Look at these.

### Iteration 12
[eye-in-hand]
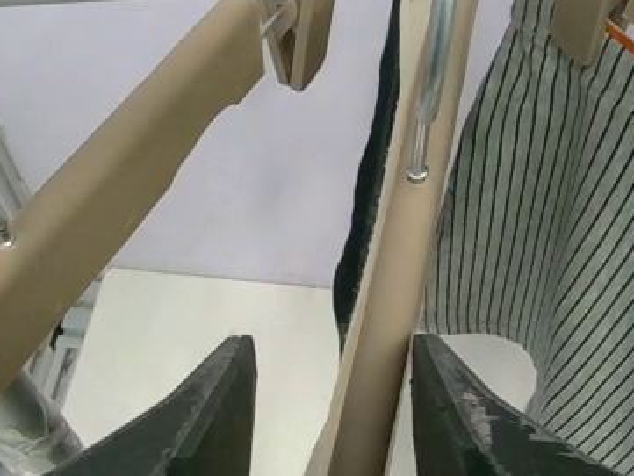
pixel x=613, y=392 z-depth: 315 millimeters
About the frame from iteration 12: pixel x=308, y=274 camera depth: 680 millimeters

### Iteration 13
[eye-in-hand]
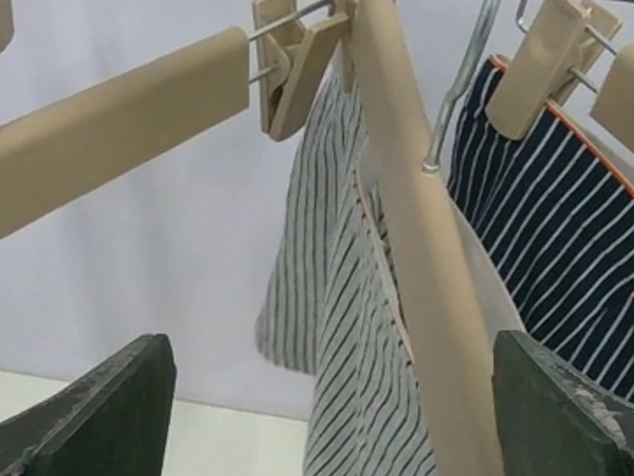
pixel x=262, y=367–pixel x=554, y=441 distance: 537 millimeters
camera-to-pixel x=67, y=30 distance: 439 millimeters

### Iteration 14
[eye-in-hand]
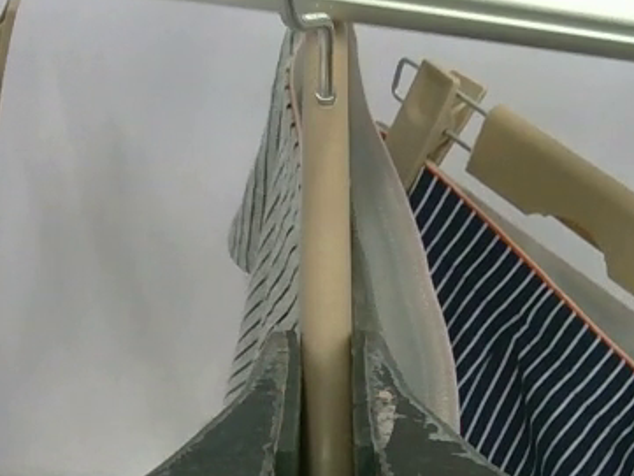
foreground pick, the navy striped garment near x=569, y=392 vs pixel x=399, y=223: pixel x=399, y=223
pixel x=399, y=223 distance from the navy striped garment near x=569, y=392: 142 millimeters
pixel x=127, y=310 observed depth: 532 millimeters
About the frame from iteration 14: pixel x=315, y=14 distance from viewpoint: 176 millimeters

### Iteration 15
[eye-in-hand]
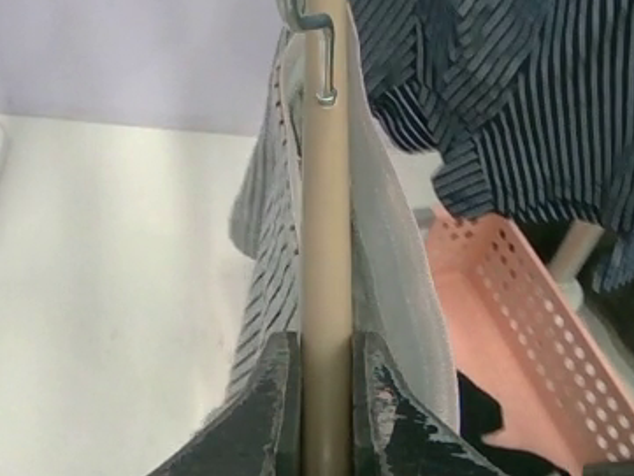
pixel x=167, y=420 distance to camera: 536 millimeters
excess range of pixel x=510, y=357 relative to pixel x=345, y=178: 464 millimeters
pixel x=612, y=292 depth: 639 millimeters
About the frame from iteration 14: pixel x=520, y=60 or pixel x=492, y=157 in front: pixel x=492, y=157
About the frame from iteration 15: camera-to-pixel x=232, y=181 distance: 705 millimeters
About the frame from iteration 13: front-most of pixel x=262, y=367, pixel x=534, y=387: pixel x=534, y=387
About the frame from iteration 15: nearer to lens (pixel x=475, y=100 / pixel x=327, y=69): pixel x=327, y=69
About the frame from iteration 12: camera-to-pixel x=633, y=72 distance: 240 millimeters
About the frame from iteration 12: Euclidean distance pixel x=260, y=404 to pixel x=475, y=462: 561 millimeters
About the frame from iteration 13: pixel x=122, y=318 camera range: 611 millimeters
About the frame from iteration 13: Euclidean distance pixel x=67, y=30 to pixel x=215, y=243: 174 millimeters
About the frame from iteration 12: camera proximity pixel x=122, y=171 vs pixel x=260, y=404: pixel x=122, y=171
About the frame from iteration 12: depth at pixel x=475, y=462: 83 millimeters
